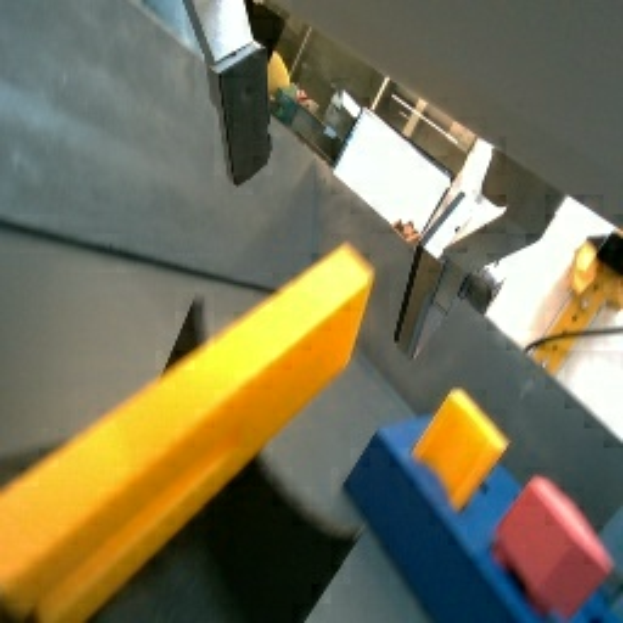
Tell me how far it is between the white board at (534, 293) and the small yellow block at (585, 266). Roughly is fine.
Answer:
3 in
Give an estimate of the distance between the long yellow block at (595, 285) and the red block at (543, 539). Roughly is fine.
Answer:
15 in
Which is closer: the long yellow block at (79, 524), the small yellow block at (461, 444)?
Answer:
The long yellow block
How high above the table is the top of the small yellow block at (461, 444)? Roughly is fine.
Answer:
4 in
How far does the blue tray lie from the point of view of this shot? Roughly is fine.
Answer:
10 in
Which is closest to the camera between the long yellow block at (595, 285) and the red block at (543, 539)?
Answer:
The red block
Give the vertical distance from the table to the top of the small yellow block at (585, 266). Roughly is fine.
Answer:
11 in
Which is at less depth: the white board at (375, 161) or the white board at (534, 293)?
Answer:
The white board at (534, 293)
